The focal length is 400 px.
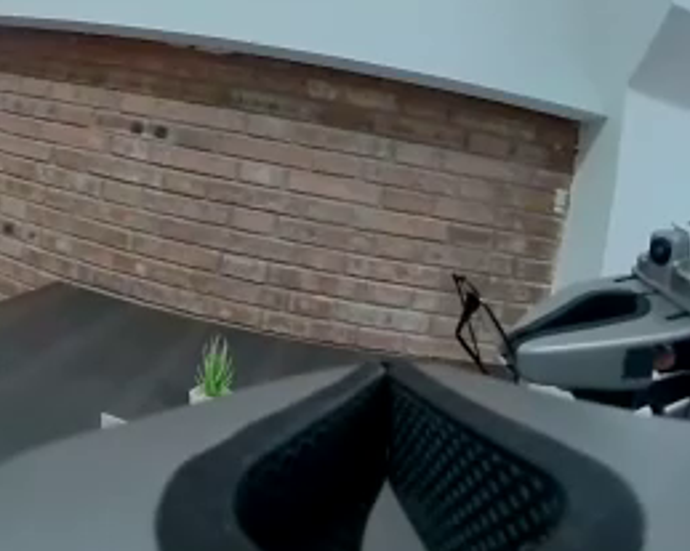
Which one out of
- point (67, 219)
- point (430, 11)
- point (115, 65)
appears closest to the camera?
point (430, 11)

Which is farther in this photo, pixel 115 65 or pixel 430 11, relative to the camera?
pixel 115 65

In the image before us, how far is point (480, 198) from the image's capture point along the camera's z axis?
3.050 ft

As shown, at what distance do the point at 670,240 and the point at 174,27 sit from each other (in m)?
0.944

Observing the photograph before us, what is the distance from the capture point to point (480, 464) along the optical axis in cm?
8.0

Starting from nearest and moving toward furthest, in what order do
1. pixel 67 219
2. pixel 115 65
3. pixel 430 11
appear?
pixel 430 11 < pixel 115 65 < pixel 67 219

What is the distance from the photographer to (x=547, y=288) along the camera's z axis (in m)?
0.976

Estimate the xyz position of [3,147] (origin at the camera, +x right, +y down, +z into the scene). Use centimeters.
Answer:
(-100.9, -30.9, 95.5)

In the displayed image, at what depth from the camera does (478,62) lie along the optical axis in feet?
2.399

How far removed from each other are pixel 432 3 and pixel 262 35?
37.8 cm

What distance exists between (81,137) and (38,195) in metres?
0.218

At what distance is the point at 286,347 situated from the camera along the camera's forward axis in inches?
37.95

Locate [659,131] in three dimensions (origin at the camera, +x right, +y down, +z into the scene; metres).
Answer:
(0.693, -0.279, 0.692)

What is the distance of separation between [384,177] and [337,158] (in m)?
0.123

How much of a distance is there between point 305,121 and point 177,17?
15.03 inches

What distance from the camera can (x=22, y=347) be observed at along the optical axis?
2.216 ft

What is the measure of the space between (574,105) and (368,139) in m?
0.483

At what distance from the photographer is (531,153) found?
0.897 m

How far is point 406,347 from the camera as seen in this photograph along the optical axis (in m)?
1.021

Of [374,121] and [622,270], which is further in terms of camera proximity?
[374,121]

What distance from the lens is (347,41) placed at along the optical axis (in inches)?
28.81

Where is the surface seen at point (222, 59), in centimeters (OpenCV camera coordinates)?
(-31.5, -51.7, 87.4)
